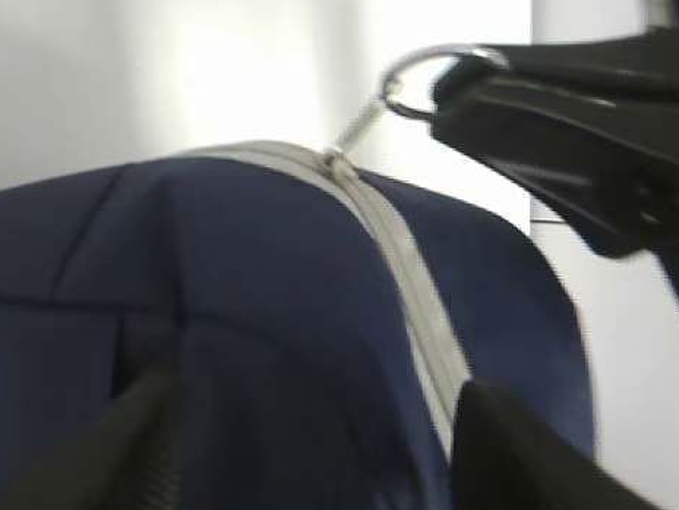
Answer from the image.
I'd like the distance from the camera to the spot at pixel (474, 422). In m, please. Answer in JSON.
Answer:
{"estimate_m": 0.109}
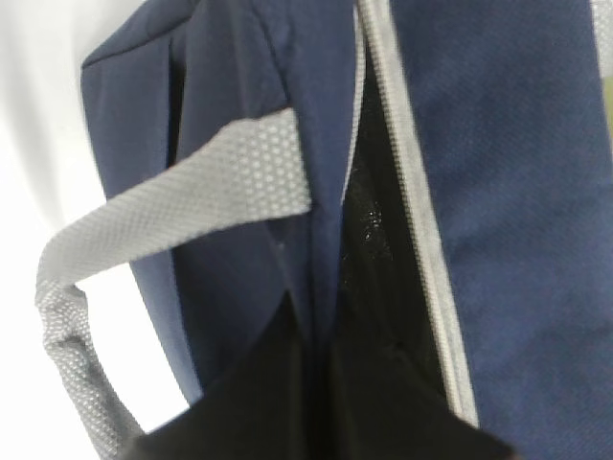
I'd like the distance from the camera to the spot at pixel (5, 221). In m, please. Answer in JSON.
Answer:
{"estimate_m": 0.262}
